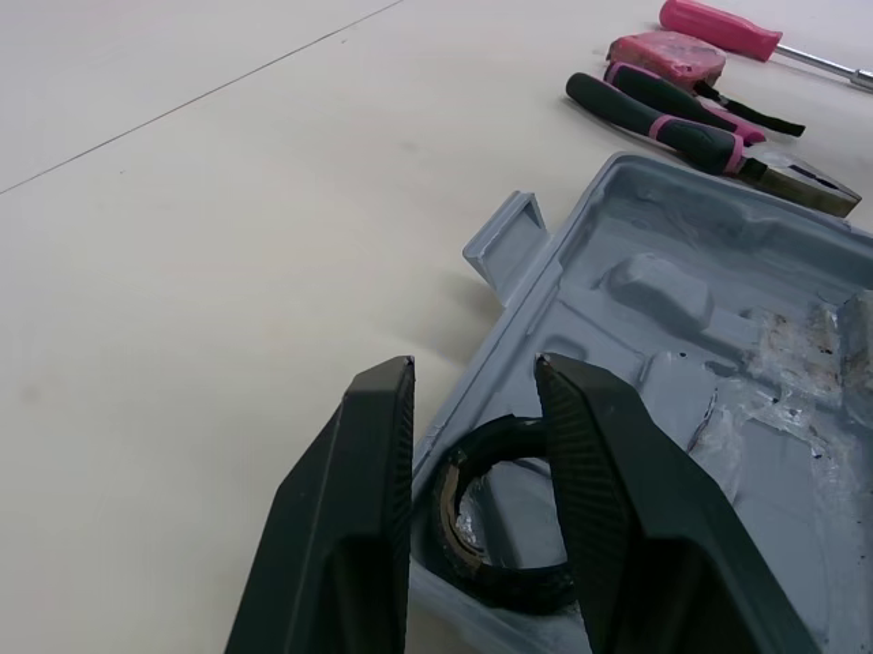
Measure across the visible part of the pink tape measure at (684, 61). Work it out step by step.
True span ≈ 6.6 cm
Edges: (620, 38), (721, 75)
Span in the image = √((721 − 620)² + (75 − 38)²) = 108 px
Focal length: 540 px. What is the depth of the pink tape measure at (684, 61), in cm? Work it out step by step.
Distance = focal length × true span ÷ span in the image = 540 × 6.6 ÷ 108 = 33.0 cm
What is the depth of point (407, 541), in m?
0.072
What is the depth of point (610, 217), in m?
0.213
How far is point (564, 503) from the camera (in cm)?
8.3
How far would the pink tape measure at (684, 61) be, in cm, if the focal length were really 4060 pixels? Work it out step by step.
Distance = focal length × true span ÷ span in the image = 4060 × 6.6 ÷ 108 = 248.1 cm
